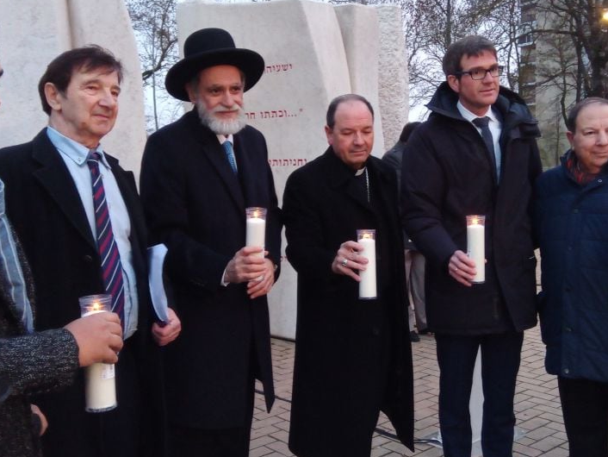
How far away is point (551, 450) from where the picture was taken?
4.08 metres

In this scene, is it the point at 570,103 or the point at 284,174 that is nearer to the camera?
the point at 284,174

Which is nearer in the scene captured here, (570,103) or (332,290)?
(332,290)

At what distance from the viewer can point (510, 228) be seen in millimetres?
3087

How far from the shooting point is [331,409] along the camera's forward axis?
9.90 feet

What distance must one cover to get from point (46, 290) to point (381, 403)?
1.59 meters

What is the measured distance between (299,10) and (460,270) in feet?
13.0

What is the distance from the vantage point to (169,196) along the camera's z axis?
276cm

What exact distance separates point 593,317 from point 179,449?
1717 mm

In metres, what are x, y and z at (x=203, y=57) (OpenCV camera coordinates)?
(-0.40, -0.68, 2.83)

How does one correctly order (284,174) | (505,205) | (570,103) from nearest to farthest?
(505,205), (284,174), (570,103)

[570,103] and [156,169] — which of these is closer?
[156,169]

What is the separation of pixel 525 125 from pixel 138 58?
3.79 m

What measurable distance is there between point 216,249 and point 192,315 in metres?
0.27

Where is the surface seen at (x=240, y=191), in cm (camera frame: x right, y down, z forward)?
(-26, -15, 290)

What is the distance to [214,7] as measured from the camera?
253 inches

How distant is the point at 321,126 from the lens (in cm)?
637

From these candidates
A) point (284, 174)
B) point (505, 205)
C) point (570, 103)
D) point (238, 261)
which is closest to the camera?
point (238, 261)

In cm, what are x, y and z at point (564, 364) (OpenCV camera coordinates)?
(106, 55, 285)

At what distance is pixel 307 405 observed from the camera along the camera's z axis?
121 inches

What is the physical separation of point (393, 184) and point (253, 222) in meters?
0.89

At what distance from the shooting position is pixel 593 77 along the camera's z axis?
67.0 ft

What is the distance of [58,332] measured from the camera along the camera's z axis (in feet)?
5.20
